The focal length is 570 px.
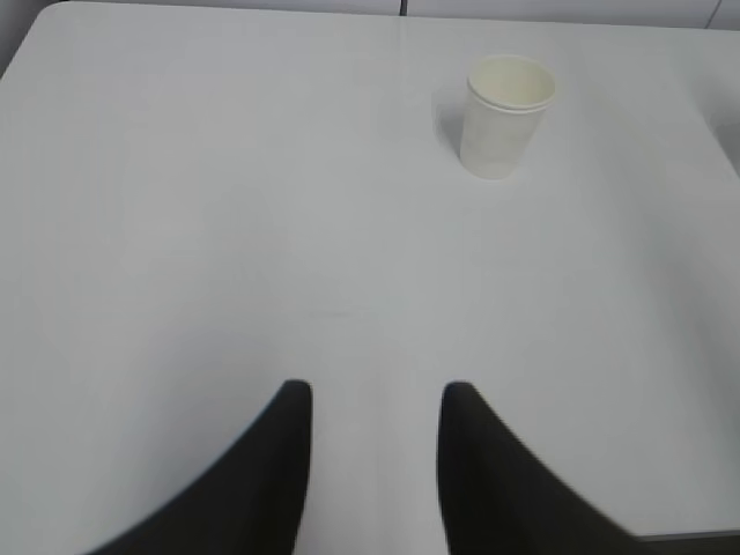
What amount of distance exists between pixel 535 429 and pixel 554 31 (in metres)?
0.499

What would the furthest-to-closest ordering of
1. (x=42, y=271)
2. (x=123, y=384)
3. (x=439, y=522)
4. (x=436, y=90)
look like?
(x=436, y=90), (x=42, y=271), (x=123, y=384), (x=439, y=522)

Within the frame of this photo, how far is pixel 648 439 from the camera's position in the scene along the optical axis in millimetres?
367

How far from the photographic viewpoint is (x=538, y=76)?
478 mm

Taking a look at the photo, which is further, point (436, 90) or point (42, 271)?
point (436, 90)

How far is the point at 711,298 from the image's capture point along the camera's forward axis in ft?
1.449

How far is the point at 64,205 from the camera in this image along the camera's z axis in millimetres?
455

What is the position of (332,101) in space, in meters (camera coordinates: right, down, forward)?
(-0.038, -0.157, 0.566)

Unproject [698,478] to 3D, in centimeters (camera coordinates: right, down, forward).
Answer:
(20.3, 13.5, 35.4)

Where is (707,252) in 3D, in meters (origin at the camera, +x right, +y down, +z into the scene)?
(0.277, -0.005, 0.471)

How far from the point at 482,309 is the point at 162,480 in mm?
240

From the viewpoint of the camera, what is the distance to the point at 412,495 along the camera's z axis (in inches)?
13.22

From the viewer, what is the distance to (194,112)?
53.9cm

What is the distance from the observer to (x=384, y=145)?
53.0 cm

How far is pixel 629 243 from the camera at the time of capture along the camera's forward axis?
47.2cm

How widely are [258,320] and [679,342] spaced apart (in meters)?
0.303

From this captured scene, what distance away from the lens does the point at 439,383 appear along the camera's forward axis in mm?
382

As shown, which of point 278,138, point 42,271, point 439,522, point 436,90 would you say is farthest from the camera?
point 436,90

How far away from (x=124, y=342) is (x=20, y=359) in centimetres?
6.3

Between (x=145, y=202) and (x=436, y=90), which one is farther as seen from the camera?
(x=436, y=90)

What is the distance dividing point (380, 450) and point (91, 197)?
12.08 inches

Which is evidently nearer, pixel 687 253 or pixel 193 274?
pixel 193 274

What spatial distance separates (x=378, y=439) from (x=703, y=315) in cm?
26.7
